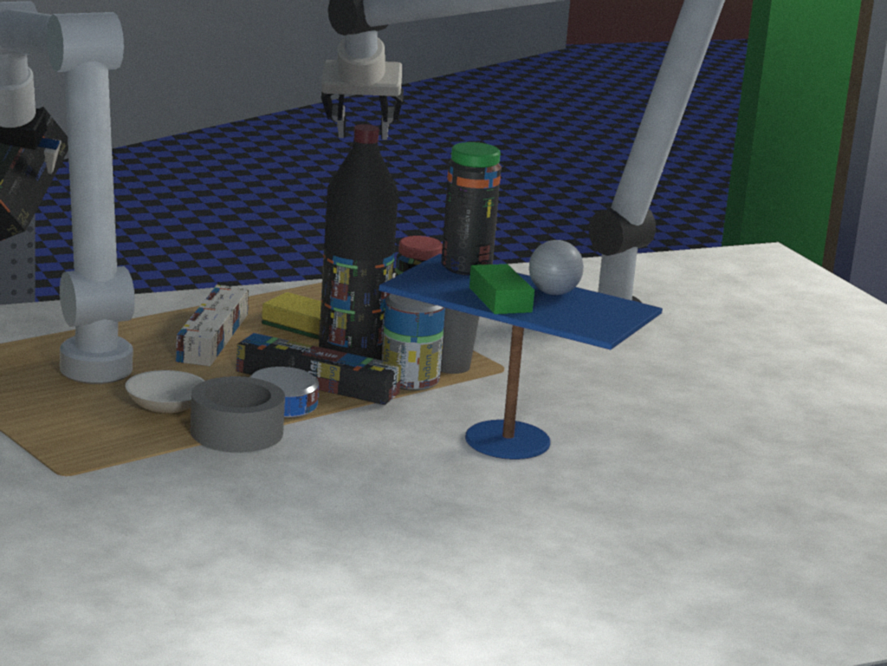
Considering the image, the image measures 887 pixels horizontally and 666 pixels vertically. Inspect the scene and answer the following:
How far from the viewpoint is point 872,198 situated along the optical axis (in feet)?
12.329

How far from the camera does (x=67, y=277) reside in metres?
2.403

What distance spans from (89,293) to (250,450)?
294 millimetres

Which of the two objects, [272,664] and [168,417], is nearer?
[272,664]

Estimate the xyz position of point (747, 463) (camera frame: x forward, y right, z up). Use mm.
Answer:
(2353, 359, -154)

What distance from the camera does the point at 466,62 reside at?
23.630 feet

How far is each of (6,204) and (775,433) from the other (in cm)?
103.5

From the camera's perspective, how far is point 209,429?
2271 millimetres

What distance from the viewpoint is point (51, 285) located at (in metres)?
4.836

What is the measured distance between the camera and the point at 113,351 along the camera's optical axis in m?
2.433

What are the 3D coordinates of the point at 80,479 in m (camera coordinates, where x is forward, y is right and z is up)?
(2.182, -0.397, -0.160)

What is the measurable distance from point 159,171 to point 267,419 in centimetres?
360.7

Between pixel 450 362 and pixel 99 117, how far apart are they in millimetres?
536

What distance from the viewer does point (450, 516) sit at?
85.23 inches

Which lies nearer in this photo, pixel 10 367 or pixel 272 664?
pixel 272 664

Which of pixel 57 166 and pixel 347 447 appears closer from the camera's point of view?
pixel 347 447

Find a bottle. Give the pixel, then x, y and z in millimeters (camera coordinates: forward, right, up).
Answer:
(358, 249), at (2443, -104, 102)

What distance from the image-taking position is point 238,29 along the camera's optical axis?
6240 millimetres

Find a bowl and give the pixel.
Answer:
[163, 390]
